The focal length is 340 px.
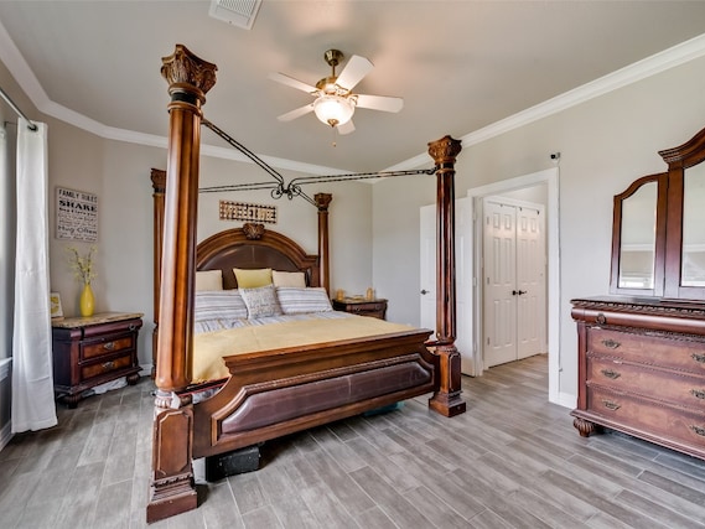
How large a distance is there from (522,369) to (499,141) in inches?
104

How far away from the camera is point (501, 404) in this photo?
3.13 metres

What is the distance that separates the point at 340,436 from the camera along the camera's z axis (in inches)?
99.0

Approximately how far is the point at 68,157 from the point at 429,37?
11.2 ft

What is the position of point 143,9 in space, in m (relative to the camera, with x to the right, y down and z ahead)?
(-1.21, -1.47, 1.93)

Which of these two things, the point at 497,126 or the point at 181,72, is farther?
the point at 497,126

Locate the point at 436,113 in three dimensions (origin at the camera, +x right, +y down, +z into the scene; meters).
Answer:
(0.80, -1.45, 3.33)

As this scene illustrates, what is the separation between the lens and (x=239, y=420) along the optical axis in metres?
1.96

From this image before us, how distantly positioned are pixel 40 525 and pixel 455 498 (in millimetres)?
2036

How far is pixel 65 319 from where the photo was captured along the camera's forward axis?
3.06m

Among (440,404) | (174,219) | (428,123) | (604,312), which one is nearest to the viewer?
(174,219)

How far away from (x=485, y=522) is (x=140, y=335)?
3.65 metres

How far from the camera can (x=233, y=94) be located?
2.88 m

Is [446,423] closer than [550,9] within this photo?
No

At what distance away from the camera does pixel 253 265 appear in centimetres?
431

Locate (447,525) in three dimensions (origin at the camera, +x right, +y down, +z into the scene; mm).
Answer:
(450, 1245, 1659)

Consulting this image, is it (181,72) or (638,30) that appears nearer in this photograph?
(181,72)

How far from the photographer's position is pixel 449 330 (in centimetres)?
293

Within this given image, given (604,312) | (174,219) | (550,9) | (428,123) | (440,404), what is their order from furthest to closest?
(428,123), (440,404), (604,312), (550,9), (174,219)

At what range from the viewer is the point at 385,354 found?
260cm

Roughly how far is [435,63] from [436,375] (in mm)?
2422

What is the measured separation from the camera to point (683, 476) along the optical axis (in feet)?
6.89

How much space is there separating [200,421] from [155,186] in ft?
9.42
